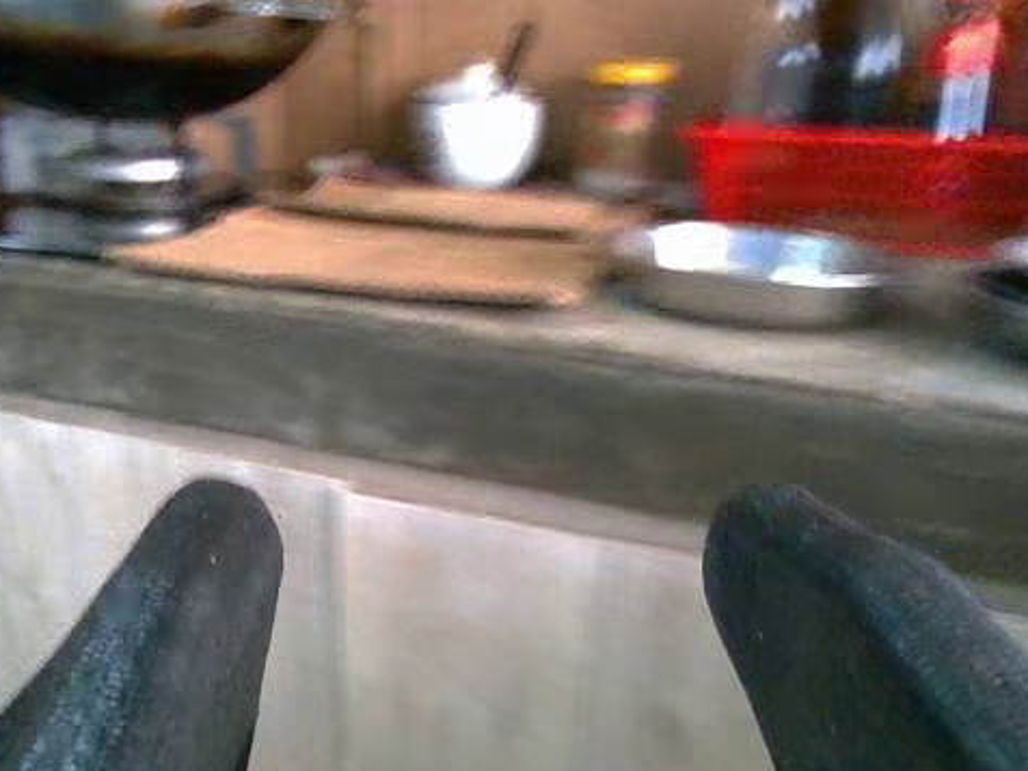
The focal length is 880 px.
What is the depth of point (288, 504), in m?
0.490
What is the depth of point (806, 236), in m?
0.531
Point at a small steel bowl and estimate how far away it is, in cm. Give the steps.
Location: (687, 281)
Opposite edges: (617, 262), (881, 289)
Size in the image = √((881 − 617)² + (289 − 262)²) = 265 px
Actual size ≈ 12.8 cm
Distance = focal length × actual size ÷ size in the image = 880 × 12.8 ÷ 265 = 42.5 cm
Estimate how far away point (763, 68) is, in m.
0.647
